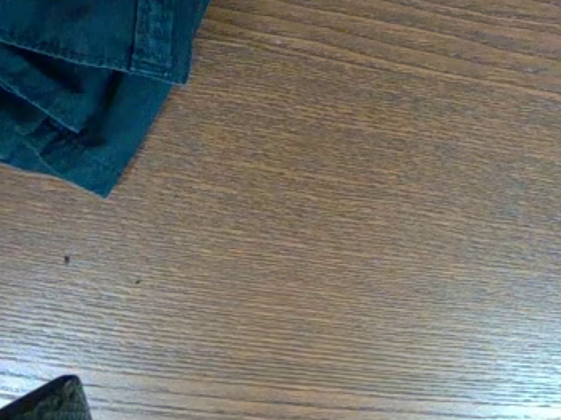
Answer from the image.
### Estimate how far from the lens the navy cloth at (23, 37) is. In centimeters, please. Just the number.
17.3

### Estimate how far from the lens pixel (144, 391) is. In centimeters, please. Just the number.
23.8

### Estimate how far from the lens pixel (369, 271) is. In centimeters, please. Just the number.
21.5

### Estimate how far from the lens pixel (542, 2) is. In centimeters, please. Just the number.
18.4

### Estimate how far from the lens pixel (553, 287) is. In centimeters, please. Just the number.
20.8

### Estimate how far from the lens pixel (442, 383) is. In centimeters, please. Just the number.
22.3

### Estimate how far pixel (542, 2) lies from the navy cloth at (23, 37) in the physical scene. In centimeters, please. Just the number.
17.8

